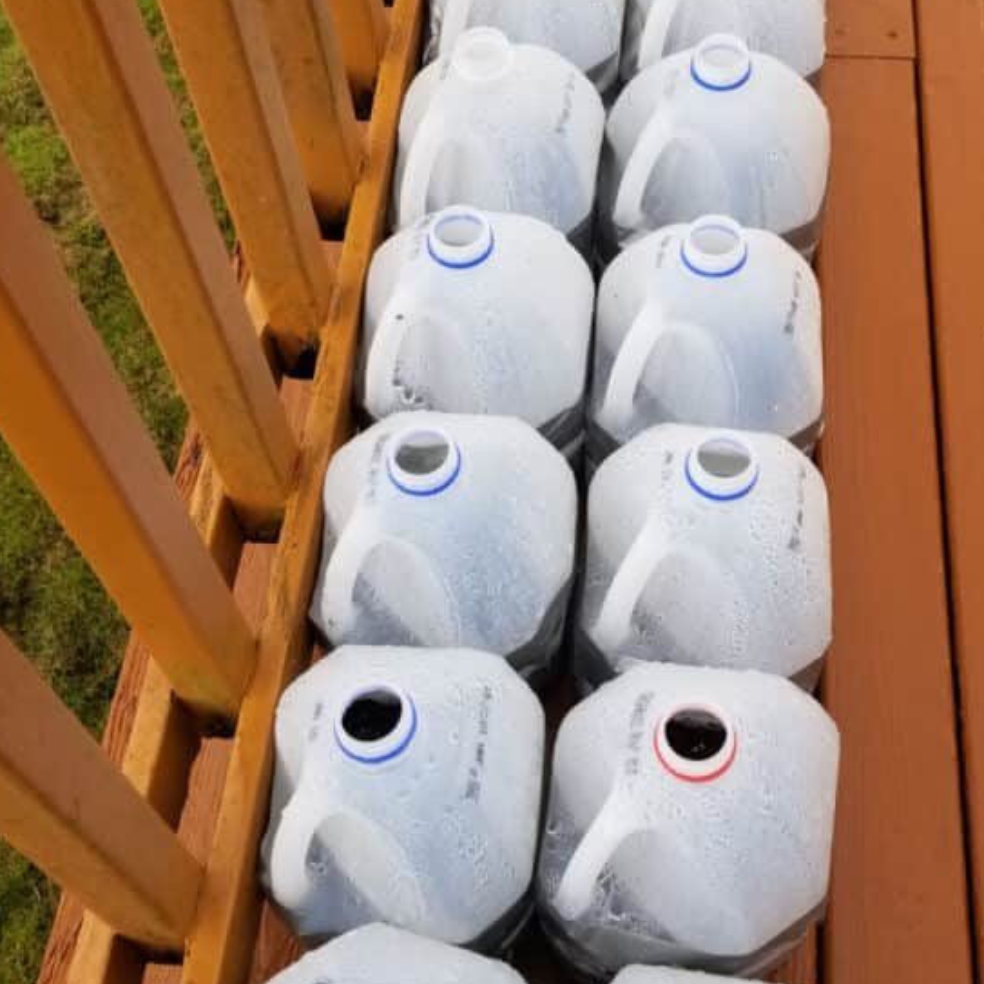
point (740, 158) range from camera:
4.6ft
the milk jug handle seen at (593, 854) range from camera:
3.7ft
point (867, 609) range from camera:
4.7ft
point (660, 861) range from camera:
3.7ft
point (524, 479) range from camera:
4.1ft
